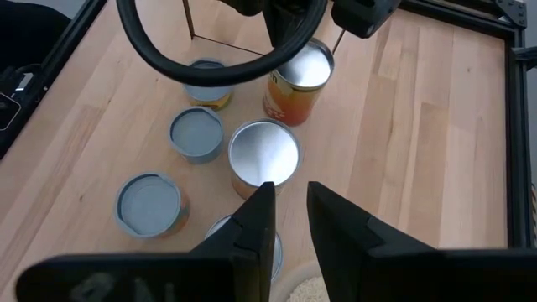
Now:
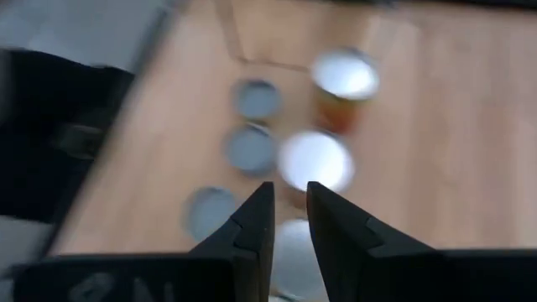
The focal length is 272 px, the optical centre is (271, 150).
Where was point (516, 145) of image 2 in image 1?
[447, 147]
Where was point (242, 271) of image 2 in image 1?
on the gripper
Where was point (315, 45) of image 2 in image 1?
hidden
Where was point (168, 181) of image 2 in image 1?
[102, 163]
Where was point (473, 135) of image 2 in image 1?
[414, 135]
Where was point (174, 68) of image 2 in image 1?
[116, 35]
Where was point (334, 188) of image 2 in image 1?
[281, 180]
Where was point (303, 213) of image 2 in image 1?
hidden
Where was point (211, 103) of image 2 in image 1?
[158, 80]
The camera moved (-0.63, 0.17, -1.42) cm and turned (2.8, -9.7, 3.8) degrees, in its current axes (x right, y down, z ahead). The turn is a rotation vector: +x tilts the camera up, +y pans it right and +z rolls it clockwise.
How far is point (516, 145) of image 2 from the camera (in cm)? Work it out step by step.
Same point in image 1: (447, 147)
Lens distortion: small
With the camera's turn undone = (447, 147) rotated by (-2.8, 9.7, -3.8) degrees = (521, 146)
Disparity in x = 521 - 516 = 5 px, too small to triangulate
Estimated depth ≈ 39.3 cm
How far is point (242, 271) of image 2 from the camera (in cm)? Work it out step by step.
Same point in image 1: it moves with the camera, so can't triangulate
Estimated depth ≈ 4.2 cm
